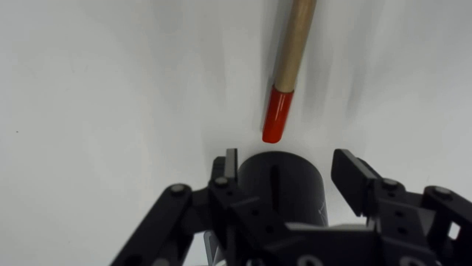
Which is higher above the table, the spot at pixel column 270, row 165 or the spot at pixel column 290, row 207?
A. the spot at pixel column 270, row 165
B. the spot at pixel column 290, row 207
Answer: B.
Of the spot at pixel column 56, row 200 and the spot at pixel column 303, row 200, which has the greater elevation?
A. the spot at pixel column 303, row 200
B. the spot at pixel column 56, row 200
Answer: A.
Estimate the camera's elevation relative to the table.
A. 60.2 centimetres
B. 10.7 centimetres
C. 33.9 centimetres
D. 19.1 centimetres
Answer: D.
